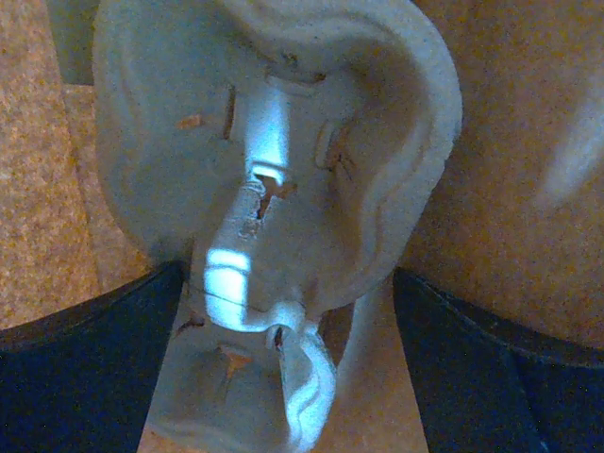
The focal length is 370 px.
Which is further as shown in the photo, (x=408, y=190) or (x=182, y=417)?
(x=182, y=417)

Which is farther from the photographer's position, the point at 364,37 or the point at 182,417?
the point at 182,417

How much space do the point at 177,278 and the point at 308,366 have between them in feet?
0.195

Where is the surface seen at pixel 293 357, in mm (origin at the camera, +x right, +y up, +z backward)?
(-2, -45, -128)

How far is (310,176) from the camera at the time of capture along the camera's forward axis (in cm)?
13.0

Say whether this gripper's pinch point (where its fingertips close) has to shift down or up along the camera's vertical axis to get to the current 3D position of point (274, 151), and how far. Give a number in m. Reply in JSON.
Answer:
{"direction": "up", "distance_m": 0.045}

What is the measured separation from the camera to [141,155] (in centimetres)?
11.6

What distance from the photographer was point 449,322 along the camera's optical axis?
9.2cm

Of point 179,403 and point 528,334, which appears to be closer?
point 528,334

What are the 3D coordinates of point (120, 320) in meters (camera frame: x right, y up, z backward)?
(-0.049, -0.025, -0.099)

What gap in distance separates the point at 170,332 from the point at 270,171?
7.1 cm

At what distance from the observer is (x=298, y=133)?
0.413 ft

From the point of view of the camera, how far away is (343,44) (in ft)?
0.307

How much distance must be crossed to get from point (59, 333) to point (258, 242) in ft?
0.202

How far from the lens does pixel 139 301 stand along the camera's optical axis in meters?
0.110

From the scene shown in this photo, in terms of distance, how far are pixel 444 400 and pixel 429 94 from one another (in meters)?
0.078

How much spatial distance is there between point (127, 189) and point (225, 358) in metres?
0.079

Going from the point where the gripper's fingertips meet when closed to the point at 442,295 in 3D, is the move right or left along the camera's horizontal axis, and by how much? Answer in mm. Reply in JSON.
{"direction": "right", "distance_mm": 47}

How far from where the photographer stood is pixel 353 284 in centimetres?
11.8

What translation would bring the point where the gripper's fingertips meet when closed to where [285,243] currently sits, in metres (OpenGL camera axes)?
(0.001, 0.013, 0.024)

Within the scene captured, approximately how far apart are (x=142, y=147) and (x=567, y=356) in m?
0.118

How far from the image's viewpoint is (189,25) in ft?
0.336

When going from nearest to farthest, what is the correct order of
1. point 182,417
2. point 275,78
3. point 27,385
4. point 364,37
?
1. point 27,385
2. point 364,37
3. point 275,78
4. point 182,417

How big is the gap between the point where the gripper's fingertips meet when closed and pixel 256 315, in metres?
0.028

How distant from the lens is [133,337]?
0.107m

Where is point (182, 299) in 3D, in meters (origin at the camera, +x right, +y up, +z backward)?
(-0.046, -0.027, -0.142)

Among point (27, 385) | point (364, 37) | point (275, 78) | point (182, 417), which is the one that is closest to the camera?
point (27, 385)
